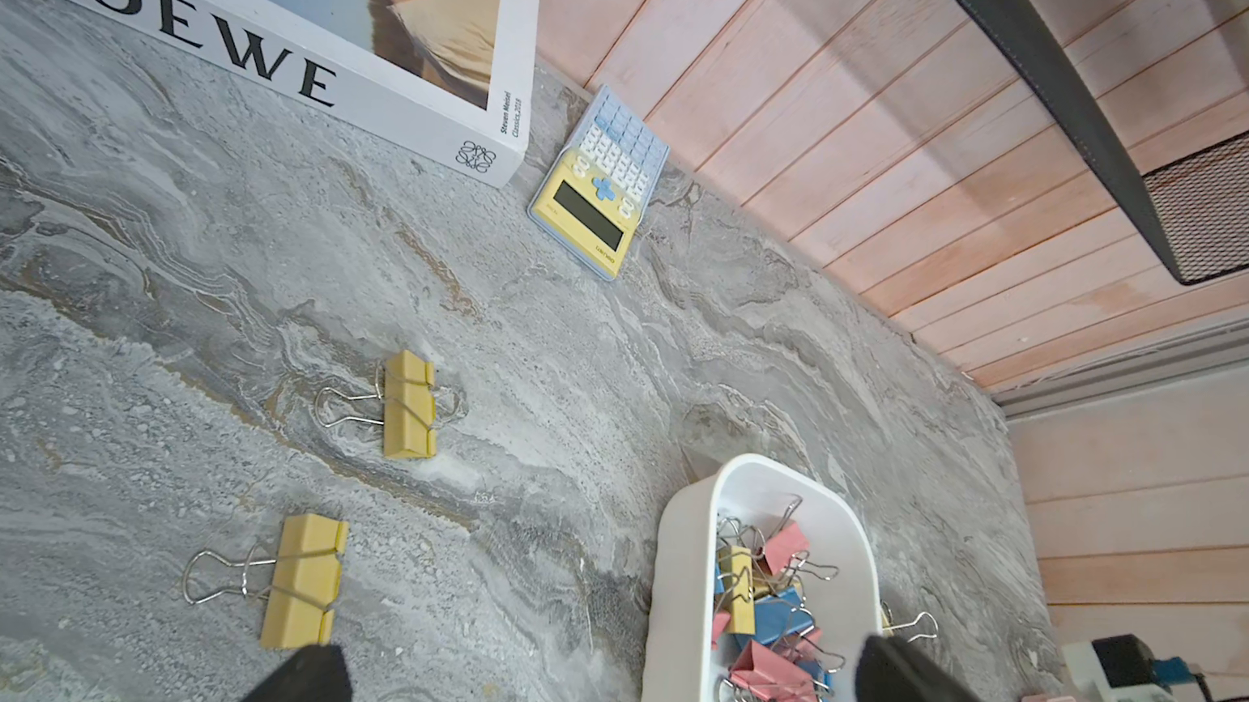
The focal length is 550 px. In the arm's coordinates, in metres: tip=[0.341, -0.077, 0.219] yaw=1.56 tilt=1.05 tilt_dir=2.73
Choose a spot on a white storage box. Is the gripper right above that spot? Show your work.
White storage box: pixel (667, 610)
Going straight down, the gripper lands at: (349, 644)
Offset right in the image: about 0.163 m
Offset up in the image: about 0.015 m
Image right, in the arm's axes = (cos(yaw), sin(yaw)) = (cos(1.56), sin(1.56)) = (0.011, 1.000)
Image up, in the arm's axes = (-sin(yaw), cos(yaw)) = (-1.000, 0.011)
Move = offset right * image right + offset up * image up = 0.163 * (0.011, 1.000) + 0.015 * (-1.000, 0.011) = (-0.013, 0.163) m
Target = tip + move = (0.341, -0.077) + (-0.013, 0.163) = (0.328, 0.086) m
Distance to move = sqrt((-0.013)^2 + 0.163^2) = 0.164 m
Lined up (within 0.02 m)? 0.164 >= 0.02, so no
